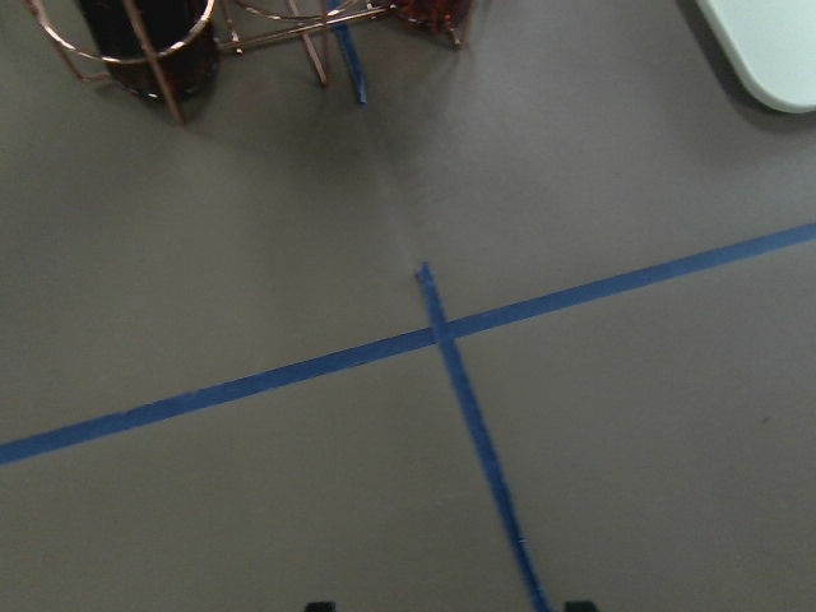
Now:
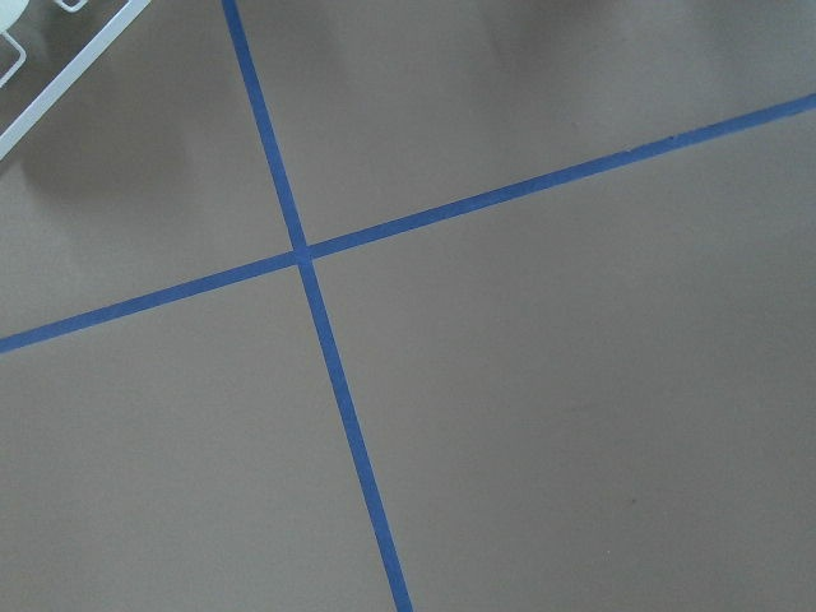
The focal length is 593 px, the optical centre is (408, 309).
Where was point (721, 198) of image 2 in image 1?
[248, 480]
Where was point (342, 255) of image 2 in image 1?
out of view
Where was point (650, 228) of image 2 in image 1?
[141, 526]
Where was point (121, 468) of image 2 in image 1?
out of view
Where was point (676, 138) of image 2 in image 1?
[199, 394]
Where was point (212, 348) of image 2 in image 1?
out of view
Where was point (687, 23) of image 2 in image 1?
[238, 243]
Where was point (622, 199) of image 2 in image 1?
[109, 481]
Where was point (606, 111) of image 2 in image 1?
[109, 354]
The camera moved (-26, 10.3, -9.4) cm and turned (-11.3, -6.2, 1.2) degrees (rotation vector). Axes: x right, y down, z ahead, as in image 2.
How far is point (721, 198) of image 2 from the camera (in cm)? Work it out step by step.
Match in image 1: (248, 480)
Lens distortion: small
Corrected for the turn = (248, 480) rotated by (11.3, 6.2, -1.2) degrees = (322, 359)
Parallax in x = 322 − 721 = -399 px
Pixels from centre = 322 − 408 = -86 px
Depth = (focal length × move right − pixels from centre × move ahead) / parallax = (593 × (-26) − (-86) × (-9.4)) / (-399) = (-15418 − 808.4) / (-399) = -16226.4 / (-399) = 40.7 cm
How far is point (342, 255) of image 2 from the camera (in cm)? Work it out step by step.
Match in image 1: out of view, so can't triangulate
Depth by eye ≈ 41.0 cm
